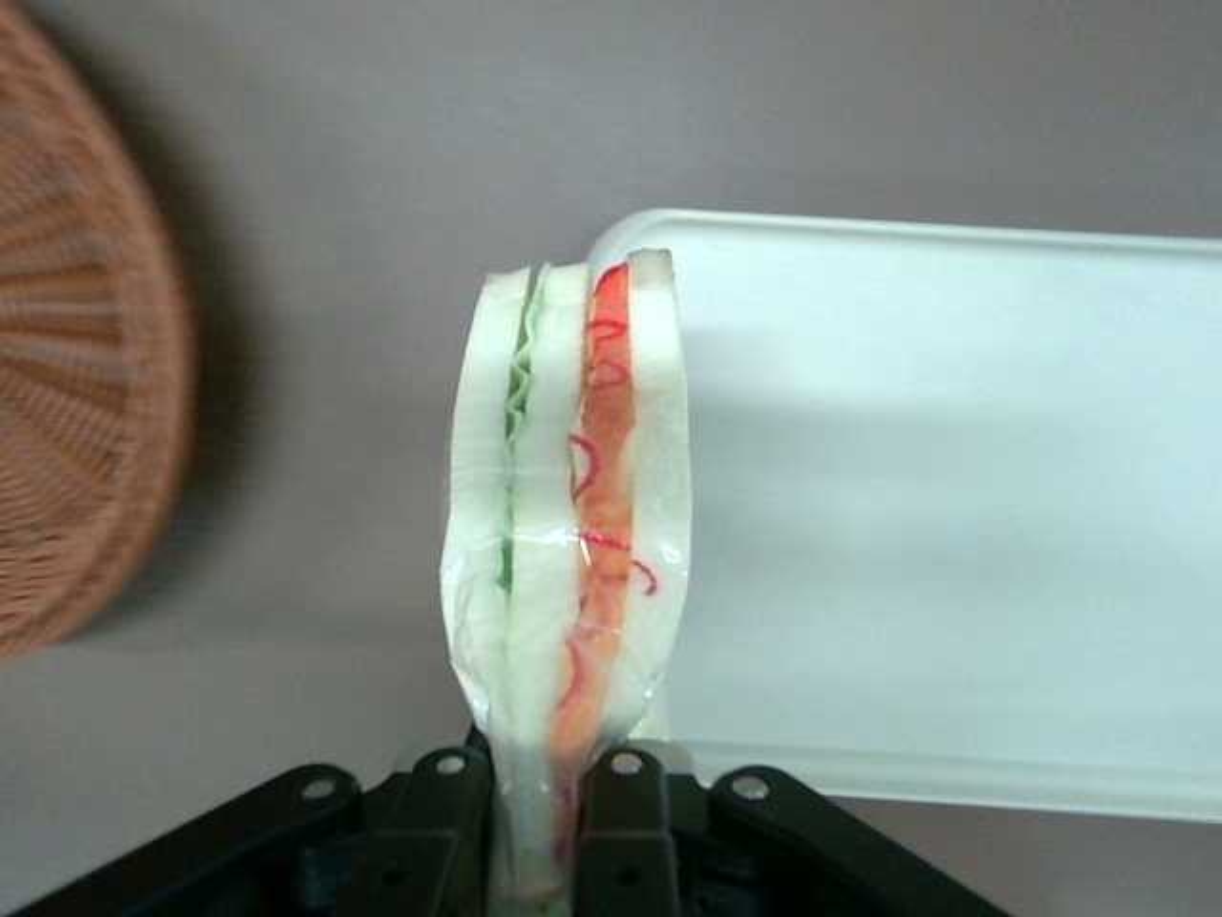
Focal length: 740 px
straight-line distance the triangular white-bread sandwich located at (x=569, y=478) to the reddish-brown wicker basket located at (x=96, y=329) (centimetres): 27
required jaw opening for the triangular white-bread sandwich located at (x=569, y=478) (centimetres): 5
the tray located at (x=957, y=593) distance from viewpoint (centimetres): 34
farther item, the triangular white-bread sandwich located at (x=569, y=478) vs the reddish-brown wicker basket located at (x=96, y=329): reddish-brown wicker basket
